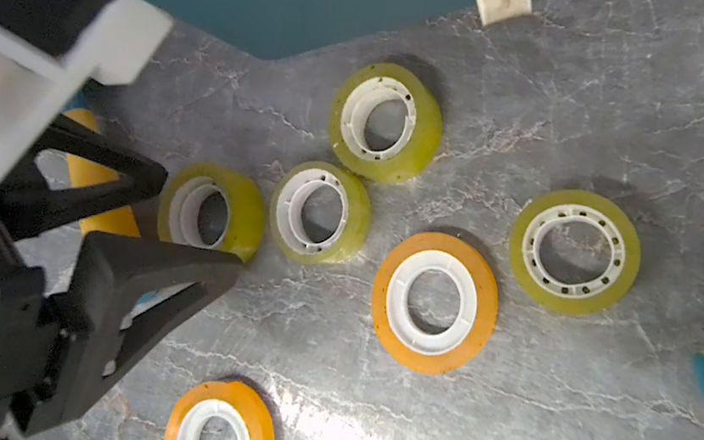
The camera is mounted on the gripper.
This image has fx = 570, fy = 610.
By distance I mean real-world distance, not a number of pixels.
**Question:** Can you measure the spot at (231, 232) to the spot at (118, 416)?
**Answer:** ~10.9 cm.

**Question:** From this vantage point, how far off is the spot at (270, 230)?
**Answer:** ~28.6 cm.

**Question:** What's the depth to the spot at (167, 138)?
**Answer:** ~31.8 cm.

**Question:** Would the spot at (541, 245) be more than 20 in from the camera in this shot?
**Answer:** No.

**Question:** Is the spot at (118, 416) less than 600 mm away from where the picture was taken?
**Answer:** Yes.

